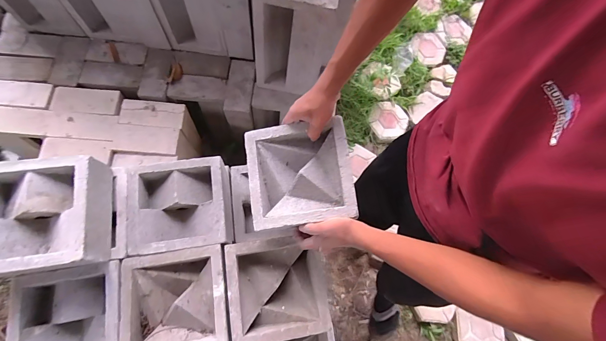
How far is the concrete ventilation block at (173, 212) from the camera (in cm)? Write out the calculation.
Endpoints: (127, 206), (231, 206)
Actual span ≈ 23.6 cm
Span in pixels = 231 − 127 = 104 px
Focal length ≈ 300 px
Depth = focal length × actual span ÷ span in pixels = 300 × 23.6 ÷ 104 = 68.1 cm
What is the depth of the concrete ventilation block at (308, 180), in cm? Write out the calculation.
Endpoints: (248, 183), (351, 167)
Actual span ≈ 20.7 cm
Span in pixels = √((351 − 248)² + (183 − 167)²) = 104 px
Depth = focal length × actual span ÷ span in pixels = 300 × 20.7 ÷ 104 = 59.7 cm
